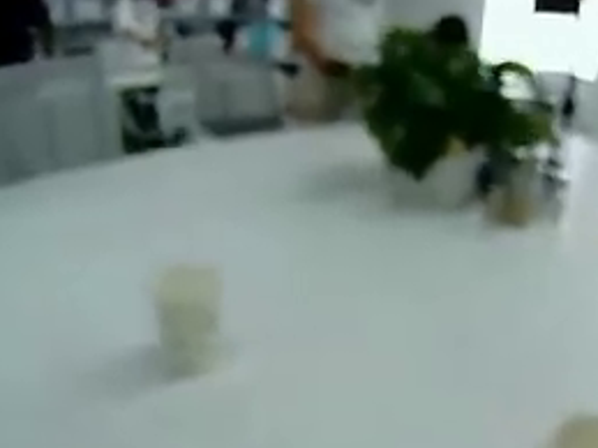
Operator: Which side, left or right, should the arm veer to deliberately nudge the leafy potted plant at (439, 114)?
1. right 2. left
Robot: 1
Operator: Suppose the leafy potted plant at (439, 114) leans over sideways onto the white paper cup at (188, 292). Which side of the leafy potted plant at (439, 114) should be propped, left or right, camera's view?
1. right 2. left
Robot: 2
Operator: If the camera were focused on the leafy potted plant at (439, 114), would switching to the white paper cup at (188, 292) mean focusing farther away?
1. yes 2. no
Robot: 2
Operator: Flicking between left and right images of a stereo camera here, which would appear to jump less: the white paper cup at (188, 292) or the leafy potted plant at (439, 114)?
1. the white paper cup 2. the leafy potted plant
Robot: 2
